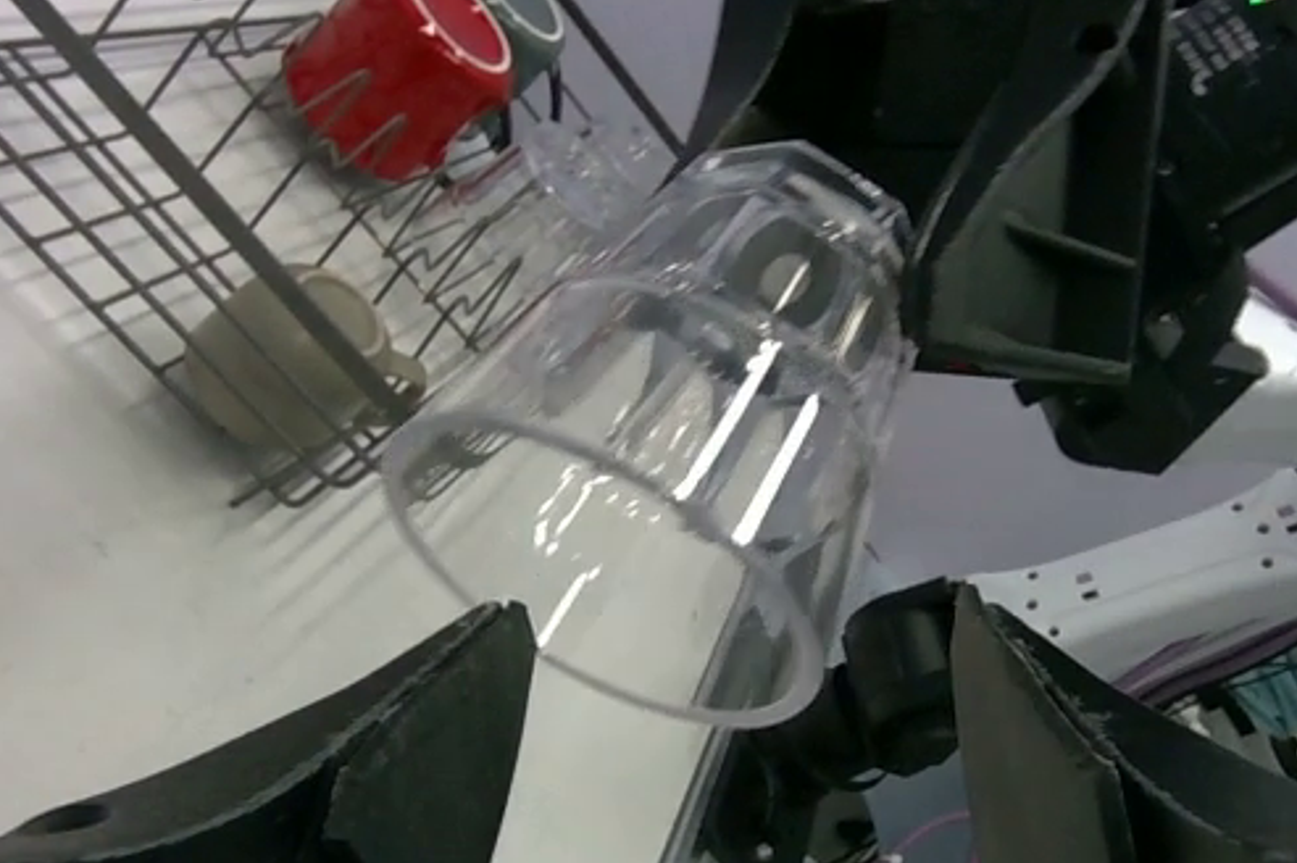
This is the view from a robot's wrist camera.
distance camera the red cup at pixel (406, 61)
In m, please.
It's about 0.507m away.

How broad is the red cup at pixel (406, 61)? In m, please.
Close to 0.109m.

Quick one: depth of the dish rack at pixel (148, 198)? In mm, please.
Roughly 439mm.

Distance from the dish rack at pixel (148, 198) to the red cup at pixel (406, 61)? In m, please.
It comes to 0.141m.

